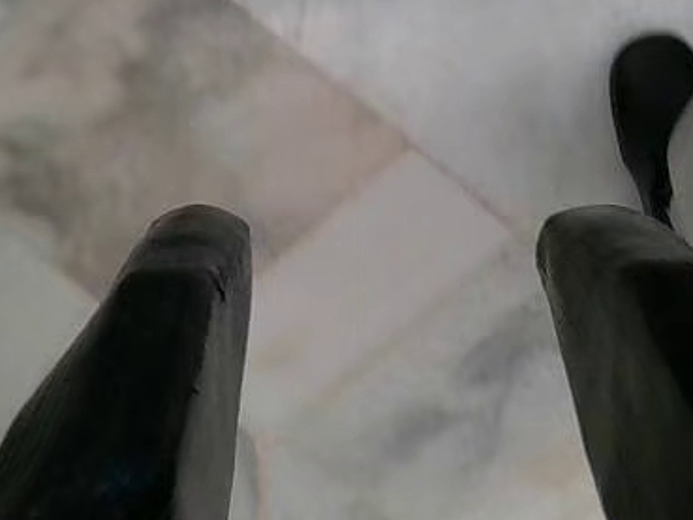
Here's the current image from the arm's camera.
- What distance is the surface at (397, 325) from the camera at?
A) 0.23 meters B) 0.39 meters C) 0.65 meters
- C
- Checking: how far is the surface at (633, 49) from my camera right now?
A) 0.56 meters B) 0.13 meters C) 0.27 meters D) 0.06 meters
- A
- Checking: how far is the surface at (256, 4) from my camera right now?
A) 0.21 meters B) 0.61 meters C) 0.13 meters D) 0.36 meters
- B
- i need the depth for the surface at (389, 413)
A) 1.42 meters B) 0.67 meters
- B
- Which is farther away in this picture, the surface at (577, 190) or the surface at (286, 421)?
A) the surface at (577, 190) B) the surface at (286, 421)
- B
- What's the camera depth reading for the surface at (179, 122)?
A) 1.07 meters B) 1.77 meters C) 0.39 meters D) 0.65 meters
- D
